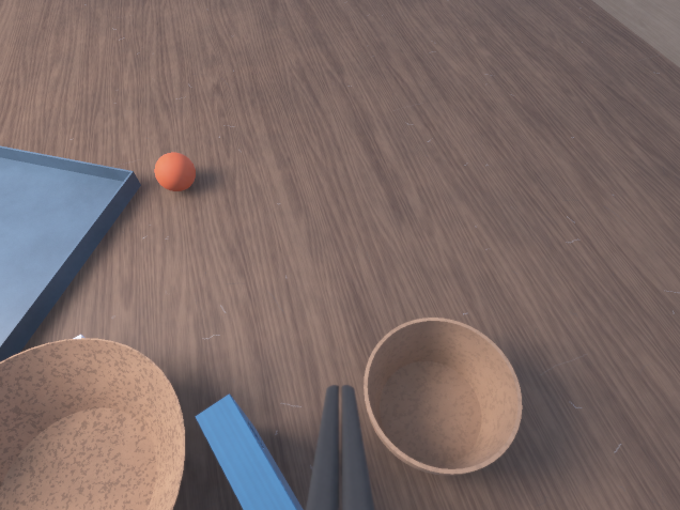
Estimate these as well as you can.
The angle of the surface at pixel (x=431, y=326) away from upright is 6°.
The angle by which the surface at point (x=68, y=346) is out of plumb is 30°.
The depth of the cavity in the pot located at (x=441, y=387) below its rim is 2 in.
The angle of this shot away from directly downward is 35°.
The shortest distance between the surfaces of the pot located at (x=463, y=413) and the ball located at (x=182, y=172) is 11 in.
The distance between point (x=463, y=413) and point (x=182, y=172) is 13 in.
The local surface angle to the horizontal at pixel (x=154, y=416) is 53°.
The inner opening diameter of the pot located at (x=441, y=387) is 4 in.
